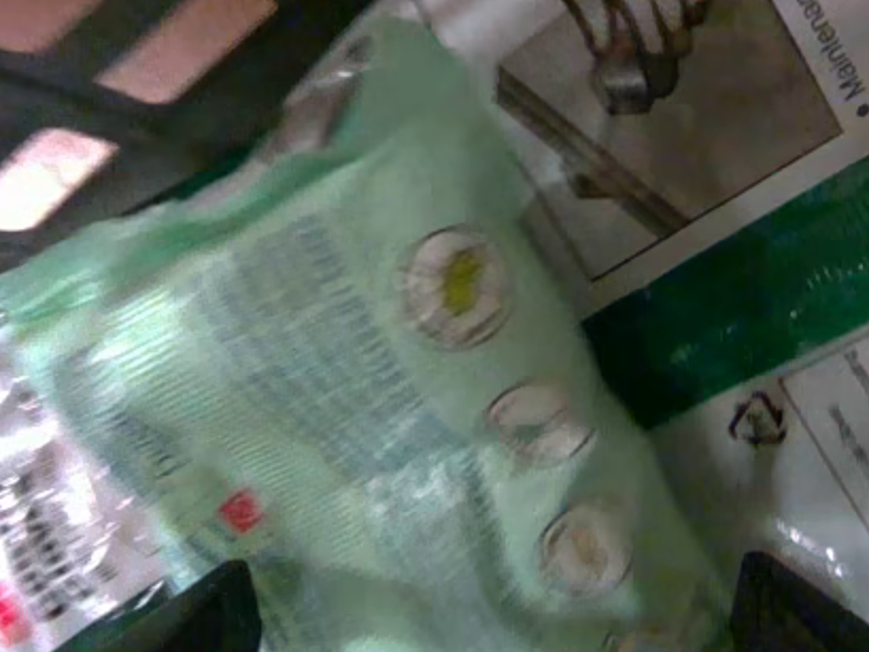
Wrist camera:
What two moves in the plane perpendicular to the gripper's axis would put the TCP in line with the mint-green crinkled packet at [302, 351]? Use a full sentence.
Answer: The sideways and vertical offset from the gripper's axis to the mint-green crinkled packet at [302, 351] is 0.024 metres left and 0.033 metres up.
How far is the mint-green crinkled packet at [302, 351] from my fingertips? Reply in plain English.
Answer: Straight-line range from the fingertips to the mint-green crinkled packet at [302, 351]: 0.042 metres.
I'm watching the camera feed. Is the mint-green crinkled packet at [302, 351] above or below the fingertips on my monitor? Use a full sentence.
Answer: In the image, the mint-green crinkled packet at [302, 351] is above the fingertips.
